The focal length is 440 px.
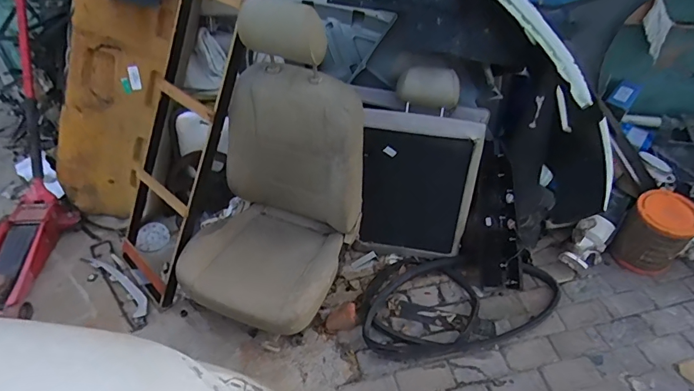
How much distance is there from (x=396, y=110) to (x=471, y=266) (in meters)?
0.701

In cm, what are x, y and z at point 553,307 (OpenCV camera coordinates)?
(80.5, 43.4, 169.5)

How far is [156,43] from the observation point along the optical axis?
5.710 feet

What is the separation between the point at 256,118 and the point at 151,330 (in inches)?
34.89

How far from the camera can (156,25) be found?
169.9cm

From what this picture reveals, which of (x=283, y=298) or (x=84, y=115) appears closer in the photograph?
(x=283, y=298)

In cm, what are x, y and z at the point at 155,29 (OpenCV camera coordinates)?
(-75.4, -65.2, 171.4)

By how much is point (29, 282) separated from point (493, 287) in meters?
1.837

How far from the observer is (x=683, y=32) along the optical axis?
6.491 ft

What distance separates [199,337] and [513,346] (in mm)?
1157

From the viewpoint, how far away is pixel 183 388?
1.889 ft

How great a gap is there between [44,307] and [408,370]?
1396 millimetres

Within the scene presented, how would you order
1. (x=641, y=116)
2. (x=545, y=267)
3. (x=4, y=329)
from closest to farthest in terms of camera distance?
1. (x=4, y=329)
2. (x=545, y=267)
3. (x=641, y=116)

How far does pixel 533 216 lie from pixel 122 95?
5.870 ft

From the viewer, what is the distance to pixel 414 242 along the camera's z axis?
183.0cm

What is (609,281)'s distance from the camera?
1.781 meters

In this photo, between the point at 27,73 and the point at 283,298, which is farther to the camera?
the point at 27,73

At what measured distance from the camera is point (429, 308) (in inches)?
67.07

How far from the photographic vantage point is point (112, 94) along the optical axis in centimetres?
183.8

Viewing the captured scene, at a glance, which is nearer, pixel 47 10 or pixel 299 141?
pixel 299 141

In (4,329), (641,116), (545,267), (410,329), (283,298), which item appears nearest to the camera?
(4,329)

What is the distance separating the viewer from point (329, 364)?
1.535 m

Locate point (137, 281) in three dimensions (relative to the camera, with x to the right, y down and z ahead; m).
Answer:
(-0.832, 0.342, 1.727)
